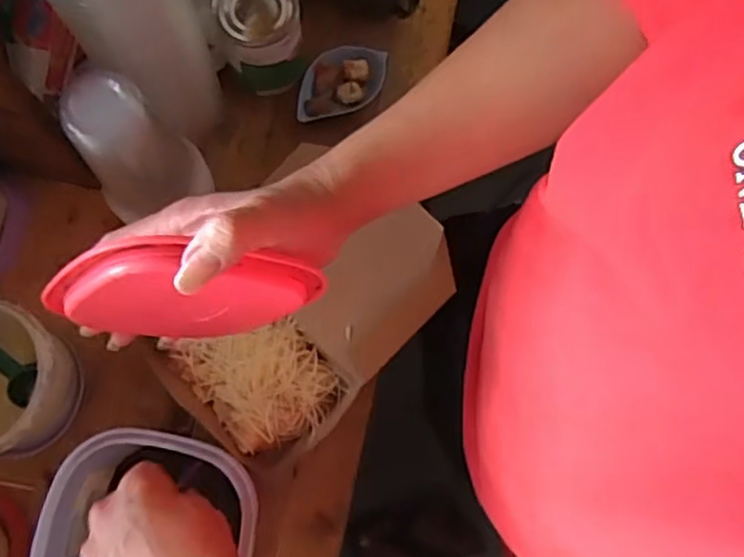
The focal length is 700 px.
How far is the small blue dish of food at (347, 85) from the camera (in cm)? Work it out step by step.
Edge pixels: (300, 85), (383, 85)
True size ≈ 8.1 cm
Apparent size = 383 - 300 = 83 px
Distance = focal length × true size / apparent size = 700 × 8.1 / 83 = 68.3 cm
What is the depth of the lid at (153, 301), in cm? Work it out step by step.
Edge pixels: (45, 287), (325, 287)
True size ≈ 15.1 cm
Apparent size = 325 - 45 = 280 px
Distance = focal length × true size / apparent size = 700 × 15.1 / 280 = 37.8 cm
